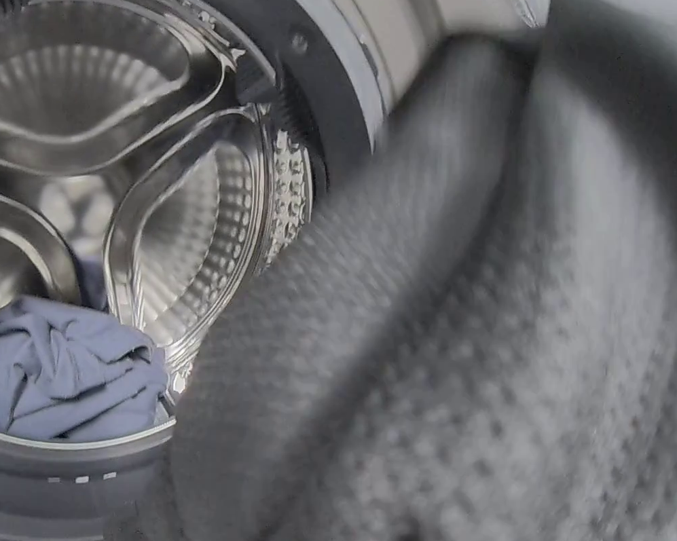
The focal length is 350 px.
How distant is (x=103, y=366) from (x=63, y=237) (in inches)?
6.18

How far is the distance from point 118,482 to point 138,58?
0.435 metres

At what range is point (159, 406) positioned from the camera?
12.66 inches

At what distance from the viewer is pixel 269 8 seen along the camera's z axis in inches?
6.02

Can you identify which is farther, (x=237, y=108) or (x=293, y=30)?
(x=237, y=108)

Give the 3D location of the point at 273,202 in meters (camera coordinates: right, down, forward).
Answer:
(-0.087, -0.096, 0.488)

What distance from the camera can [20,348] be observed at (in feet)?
0.707

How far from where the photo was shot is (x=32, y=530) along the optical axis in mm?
106

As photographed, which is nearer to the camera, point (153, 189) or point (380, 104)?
point (380, 104)

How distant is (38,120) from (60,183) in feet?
0.237

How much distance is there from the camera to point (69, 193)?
0.304 m

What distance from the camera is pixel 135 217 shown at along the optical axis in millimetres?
361

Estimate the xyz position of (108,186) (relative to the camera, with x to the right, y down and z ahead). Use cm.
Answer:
(-24.0, -9.9, 32.9)

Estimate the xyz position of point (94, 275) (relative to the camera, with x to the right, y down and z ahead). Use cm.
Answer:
(-27.0, -0.2, 33.8)

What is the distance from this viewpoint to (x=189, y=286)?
1.554ft

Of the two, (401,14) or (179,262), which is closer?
(401,14)

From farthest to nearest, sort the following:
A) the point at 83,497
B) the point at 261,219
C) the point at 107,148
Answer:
the point at 261,219 > the point at 107,148 > the point at 83,497

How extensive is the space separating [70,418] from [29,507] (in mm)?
127

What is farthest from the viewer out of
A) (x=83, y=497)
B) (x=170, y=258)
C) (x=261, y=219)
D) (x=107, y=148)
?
(x=261, y=219)

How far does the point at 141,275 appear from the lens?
39.0 cm

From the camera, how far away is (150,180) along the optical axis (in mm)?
367

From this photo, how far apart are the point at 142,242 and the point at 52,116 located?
175 mm

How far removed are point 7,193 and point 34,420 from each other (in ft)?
0.772
